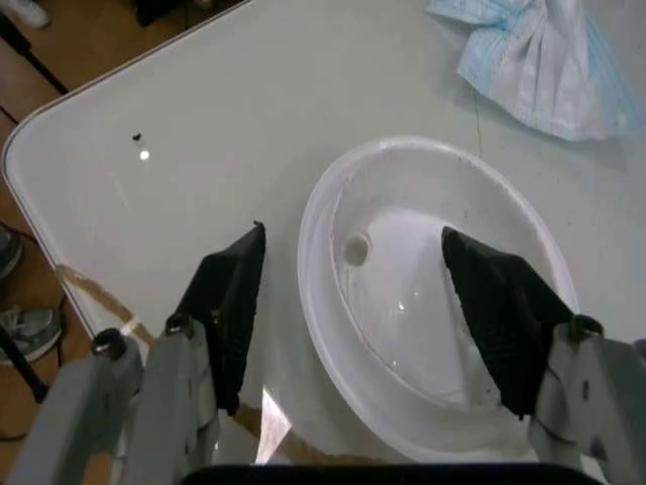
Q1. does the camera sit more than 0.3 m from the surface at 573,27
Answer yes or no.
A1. No

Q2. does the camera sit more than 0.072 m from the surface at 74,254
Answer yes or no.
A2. Yes

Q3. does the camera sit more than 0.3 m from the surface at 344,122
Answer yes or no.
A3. No

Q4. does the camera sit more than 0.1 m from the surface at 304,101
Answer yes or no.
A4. Yes

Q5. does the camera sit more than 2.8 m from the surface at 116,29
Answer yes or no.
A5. No

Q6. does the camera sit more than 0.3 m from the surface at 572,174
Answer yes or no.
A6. No

